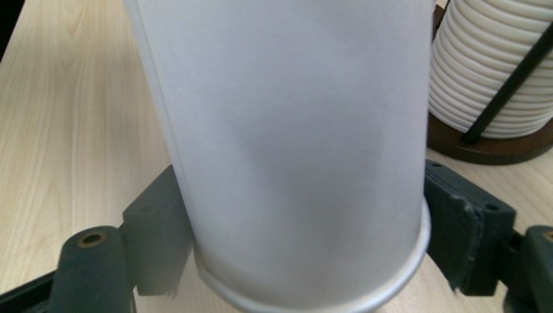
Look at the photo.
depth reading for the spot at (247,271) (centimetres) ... 6.8
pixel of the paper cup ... (287,150)
